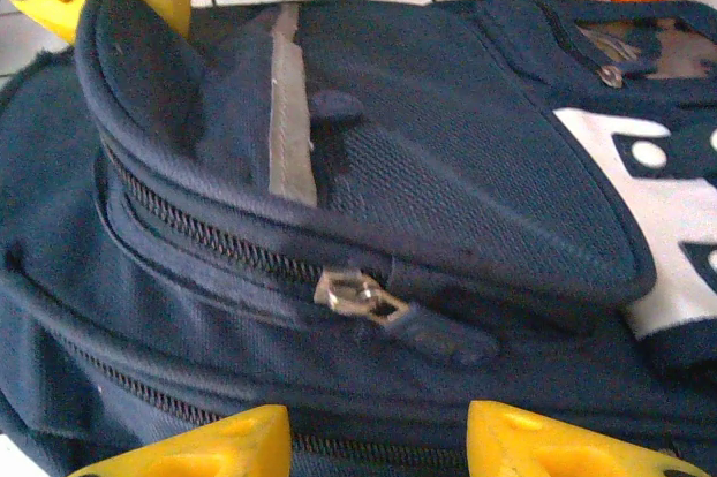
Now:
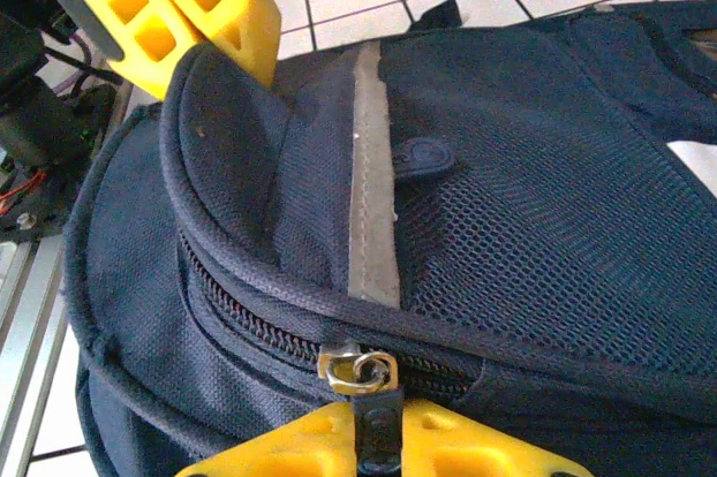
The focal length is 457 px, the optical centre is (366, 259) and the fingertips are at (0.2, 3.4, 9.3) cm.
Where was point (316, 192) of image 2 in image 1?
[236, 119]
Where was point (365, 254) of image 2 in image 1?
[285, 166]
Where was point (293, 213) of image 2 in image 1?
[215, 130]
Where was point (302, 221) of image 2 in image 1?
[224, 137]
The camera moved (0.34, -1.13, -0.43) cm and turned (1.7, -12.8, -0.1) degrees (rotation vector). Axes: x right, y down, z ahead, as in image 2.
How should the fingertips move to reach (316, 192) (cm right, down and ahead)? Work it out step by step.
In image 1: (236, 119)
Lens distortion: small
Without the rotation = (236, 119) rotated by (-1.7, 12.8, 0.1) degrees = (342, 138)
Disparity in y = 138 - 192 = -54 px
Pixels from centre = 138 - 259 = -121 px
Depth = (focal length * move down - pixels from centre * move ahead) / disparity = (457 * (-1.13) - (-121) * (-0.43)) / (-54) = (-516.41 - 52.03) / (-54) = -568.44 / (-54) = 10.5 cm
Right of the camera = (x - centre x) * depth / focal length = (316 - 366) * 10.5 / 457 = -1.1 cm
Down from the camera = (y - centre y) * depth / focal length = (192 - 259) * 10.5 / 457 = -1.5 cm
From the fingertips = (right, down, depth) - fingertips = (-1.1, -1.5, 10.5) - (0.2, 3.4, 9.3) = (-1.3, -4.9, 1.2) cm
Between the fingers? no
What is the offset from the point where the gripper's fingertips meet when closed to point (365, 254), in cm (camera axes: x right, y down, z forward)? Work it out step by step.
In image 1: (285, 166)
Lens distortion: small
Without the rotation = (285, 166) rotated by (-1.7, 12.8, 0.1) degrees = (388, 181)
Disparity in y = 181 - 254 = -73 px
Pixels from centre = 181 - 259 = -78 px
Depth = (focal length * move down - pixels from centre * move ahead) / disparity = (457 * (-1.13) - (-78) * (-0.43)) / (-73) = (-516.41 - 33.54) / (-73) = -549.95 / (-73) = 7.5 cm
Right of the camera = (x - centre x) * depth / focal length = (365 - 366) * 7.5 / 457 = 0.0 cm
Down from the camera = (y - centre y) * depth / focal length = (254 - 259) * 7.5 / 457 = -0.1 cm
From the fingertips = (right, down, depth) - fingertips = (0.0, -0.1, 7.5) - (0.2, 3.4, 9.3) = (-0.2, -3.5, -1.8) cm
Between the fingers? no
